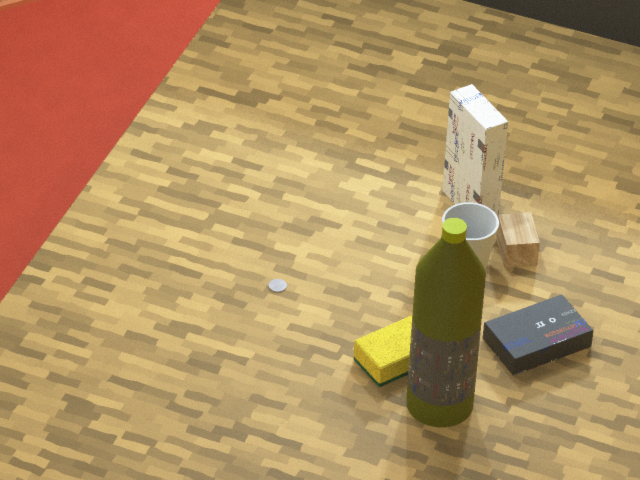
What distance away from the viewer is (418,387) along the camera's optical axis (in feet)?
11.27

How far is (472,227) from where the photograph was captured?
3686 mm

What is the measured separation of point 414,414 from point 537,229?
0.41 m

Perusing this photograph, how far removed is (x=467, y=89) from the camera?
3.69m

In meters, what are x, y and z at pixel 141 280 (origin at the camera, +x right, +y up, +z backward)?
(-0.244, -0.055, -3.655)

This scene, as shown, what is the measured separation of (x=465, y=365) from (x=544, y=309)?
232 mm

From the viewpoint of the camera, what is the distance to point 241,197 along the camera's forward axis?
12.431 feet

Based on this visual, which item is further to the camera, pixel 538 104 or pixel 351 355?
pixel 538 104

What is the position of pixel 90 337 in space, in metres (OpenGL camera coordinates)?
(-0.306, -0.130, -3.570)

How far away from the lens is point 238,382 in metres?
3.52

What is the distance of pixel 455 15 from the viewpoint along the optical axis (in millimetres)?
4118

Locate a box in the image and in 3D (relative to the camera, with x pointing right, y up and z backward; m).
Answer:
(474, 150), at (0.213, 0.123, -3.683)

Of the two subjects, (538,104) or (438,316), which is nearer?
(438,316)

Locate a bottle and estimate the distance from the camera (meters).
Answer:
(445, 330), 3.348 meters

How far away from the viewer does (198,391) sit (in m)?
3.50

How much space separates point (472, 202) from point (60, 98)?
1585mm

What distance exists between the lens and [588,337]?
140.45 inches

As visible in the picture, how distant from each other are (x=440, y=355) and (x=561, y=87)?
2.460 feet

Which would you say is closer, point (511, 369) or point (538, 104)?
point (511, 369)
